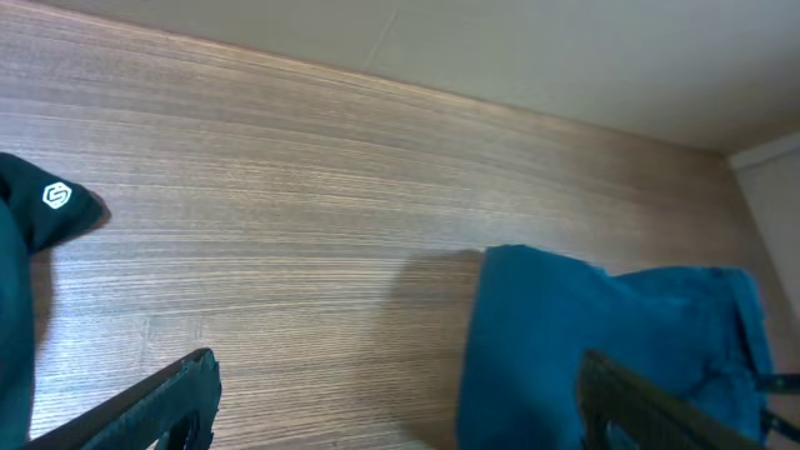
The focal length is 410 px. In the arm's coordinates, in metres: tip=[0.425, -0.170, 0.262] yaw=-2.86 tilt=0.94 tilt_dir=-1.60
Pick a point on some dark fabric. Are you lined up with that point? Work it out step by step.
Dark fabric: pixel (51, 210)
Where the gripper would land if lowered vertically: (264, 393)
Gap right in the picture ~ -0.173 m
Gap up in the picture ~ 0.120 m
Picture right, in the arm's axes = (cos(yaw), sin(yaw)) = (cos(-2.86), sin(-2.86)) = (-0.961, -0.278)
Picture up, in the arm's axes = (-sin(yaw), cos(yaw)) = (0.278, -0.961)
Move = gap right * picture right + gap up * picture up = -0.173 * (-0.961, -0.278) + 0.120 * (0.278, -0.961) = (0.200, -0.067) m
Goal = tip + move = (0.425, -0.170) + (0.200, -0.067) = (0.625, -0.237) m
Distance to move = sqrt(0.200**2 + (-0.067)**2) = 0.211 m
Lined up (within 0.02 m)? 0.211 >= 0.02, so no
